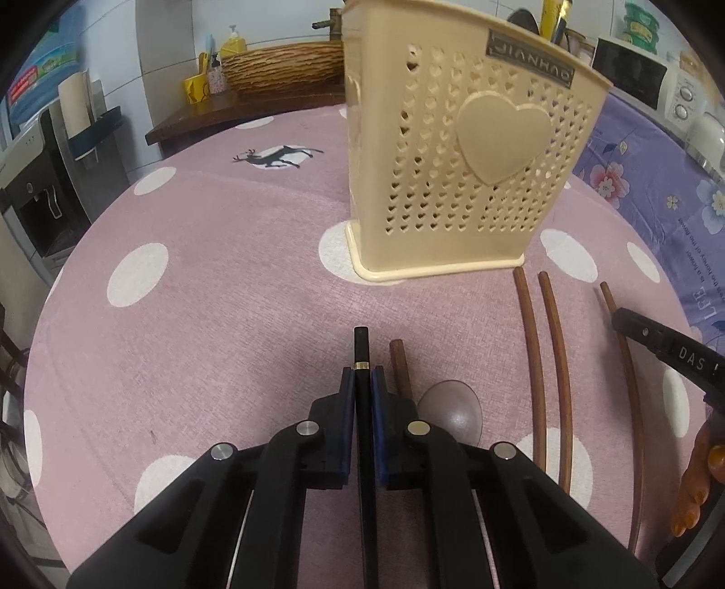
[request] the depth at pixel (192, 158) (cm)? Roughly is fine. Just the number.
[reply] 30
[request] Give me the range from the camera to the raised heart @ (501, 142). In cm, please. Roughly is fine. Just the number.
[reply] 10
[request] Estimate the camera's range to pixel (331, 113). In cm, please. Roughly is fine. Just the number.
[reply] 38
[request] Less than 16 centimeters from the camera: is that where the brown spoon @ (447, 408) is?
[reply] Yes
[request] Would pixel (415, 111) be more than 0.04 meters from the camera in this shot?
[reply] Yes
